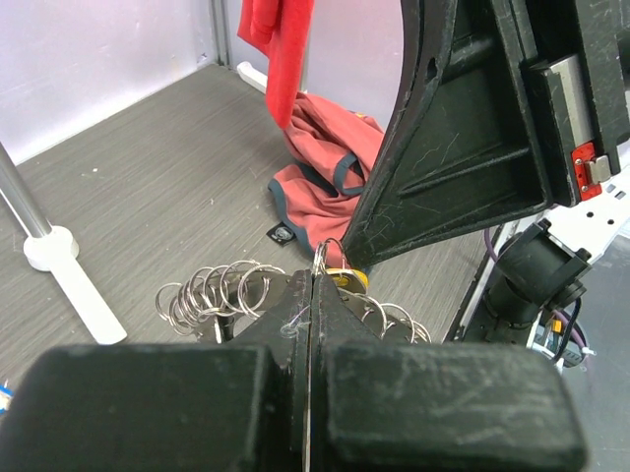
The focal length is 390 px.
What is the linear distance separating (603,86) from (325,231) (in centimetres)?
45.5

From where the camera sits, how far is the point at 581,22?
0.11 m

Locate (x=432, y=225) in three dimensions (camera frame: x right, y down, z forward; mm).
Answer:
(47, -5, 156)

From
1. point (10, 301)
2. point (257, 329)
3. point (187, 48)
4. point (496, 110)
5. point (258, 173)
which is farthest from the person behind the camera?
point (187, 48)

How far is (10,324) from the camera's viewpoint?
17.85 inches

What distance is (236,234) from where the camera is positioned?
1.851 ft

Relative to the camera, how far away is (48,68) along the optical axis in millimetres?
623

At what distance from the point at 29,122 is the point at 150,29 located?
28.5 cm

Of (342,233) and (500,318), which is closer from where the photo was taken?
(500,318)

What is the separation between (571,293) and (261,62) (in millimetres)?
737

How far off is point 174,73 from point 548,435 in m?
0.93

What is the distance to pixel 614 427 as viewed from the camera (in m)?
0.43

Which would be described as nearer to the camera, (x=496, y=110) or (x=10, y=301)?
(x=496, y=110)

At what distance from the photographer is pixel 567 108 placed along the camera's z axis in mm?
121

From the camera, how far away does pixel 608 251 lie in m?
0.59

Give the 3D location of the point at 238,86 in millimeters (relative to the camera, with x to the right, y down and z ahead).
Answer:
(-165, -327, 827)

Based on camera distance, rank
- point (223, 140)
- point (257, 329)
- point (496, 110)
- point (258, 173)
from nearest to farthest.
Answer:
point (257, 329) < point (496, 110) < point (258, 173) < point (223, 140)

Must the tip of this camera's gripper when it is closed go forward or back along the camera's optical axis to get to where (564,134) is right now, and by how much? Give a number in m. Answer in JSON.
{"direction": "back", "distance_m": 0.026}

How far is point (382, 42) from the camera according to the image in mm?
689

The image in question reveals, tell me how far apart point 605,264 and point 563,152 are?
1.900 ft

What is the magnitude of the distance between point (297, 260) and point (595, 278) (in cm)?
43.5

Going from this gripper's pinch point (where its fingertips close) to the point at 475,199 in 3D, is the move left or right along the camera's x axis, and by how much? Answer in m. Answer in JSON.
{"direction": "right", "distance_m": 0.066}

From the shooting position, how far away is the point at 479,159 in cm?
14.4

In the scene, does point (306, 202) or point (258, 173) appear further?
point (258, 173)

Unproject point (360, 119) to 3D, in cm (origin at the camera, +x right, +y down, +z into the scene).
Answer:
(7.4, -19.2, 62.5)

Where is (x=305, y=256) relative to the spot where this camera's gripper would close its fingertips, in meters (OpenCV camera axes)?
(-0.011, 0.009, 0.399)

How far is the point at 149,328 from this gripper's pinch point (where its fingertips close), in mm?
382
